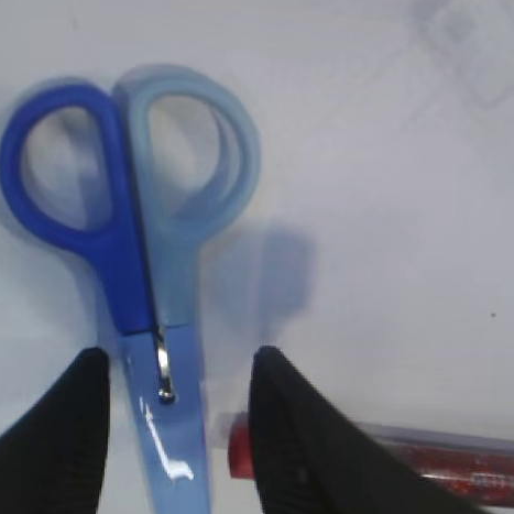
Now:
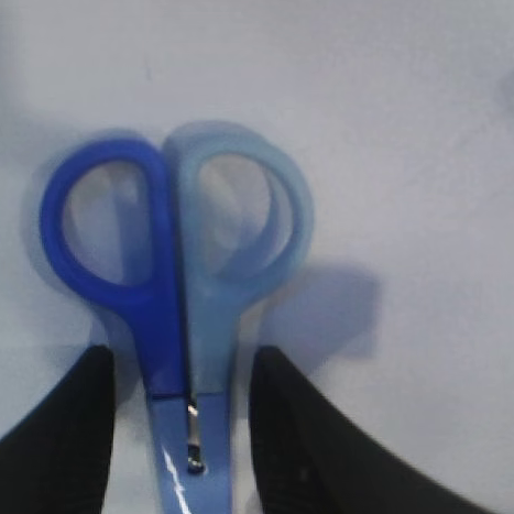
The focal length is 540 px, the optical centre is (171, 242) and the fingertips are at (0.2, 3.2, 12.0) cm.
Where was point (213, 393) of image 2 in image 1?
[179, 325]
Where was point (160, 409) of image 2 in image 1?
[129, 346]
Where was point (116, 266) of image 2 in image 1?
[77, 213]
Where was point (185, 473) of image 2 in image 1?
[157, 404]
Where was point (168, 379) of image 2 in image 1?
[136, 315]
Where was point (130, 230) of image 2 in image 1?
[87, 177]
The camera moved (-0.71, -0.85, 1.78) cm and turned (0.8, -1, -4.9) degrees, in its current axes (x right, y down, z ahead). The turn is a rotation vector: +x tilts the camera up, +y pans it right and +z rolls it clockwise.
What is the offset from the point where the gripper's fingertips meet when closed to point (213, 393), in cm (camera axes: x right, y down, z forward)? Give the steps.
In image 1: (179, 325)
Lens distortion: small
Without the rotation = (179, 325) rotated by (-0.8, 1, 4.9) degrees = (181, 334)
Shift in y = 334 - 393 = -59 px
Pixels from centre = 334 - 242 = 92 px
Depth = (focal length · move down - pixels from centre · move ahead) / shift = (540 · (-0.85) - 92 · 1.78) / (-59) = (-459 - 163.76) / (-59) = -622.76 / (-59) = 10.6 cm
Right of the camera = (x - centre x) · depth / focal length = (213 - 171) · 10.6 / 540 = 0.8 cm
Down from the camera = (y - centre y) · depth / focal length = (393 - 242) · 10.6 / 540 = 3.0 cm
Offset = (right, down, depth) - fingertips = (0.8, 3.0, 10.6) - (0.2, 3.2, 12.0) = (0.6, -0.2, -1.4) cm
Between the fingers? yes
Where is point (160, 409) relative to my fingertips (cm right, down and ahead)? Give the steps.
In image 1: (129, 346)
Lens distortion: small
Without the rotation = (129, 346) rotated by (-0.8, 1, 4.9) degrees = (129, 350)
Shift in y = 350 - 409 = -59 px
Pixels from centre = 350 - 242 = 108 px
Depth = (focal length · move down - pixels from centre · move ahead) / shift = (540 · (-0.85) - 108 · 1.78) / (-59) = (-459 - 192.24) / (-59) = -651.24 / (-59) = 11.0 cm
Right of the camera = (x - centre x) · depth / focal length = (160 - 171) · 11.0 / 540 = -0.2 cm
Down from the camera = (y - centre y) · depth / focal length = (409 - 242) · 11.0 / 540 = 3.4 cm
Offset = (right, down, depth) - fingertips = (-0.2, 3.4, 11.0) - (0.2, 3.2, 12.0) = (-0.4, 0.2, -1.0) cm
Between the fingers? yes
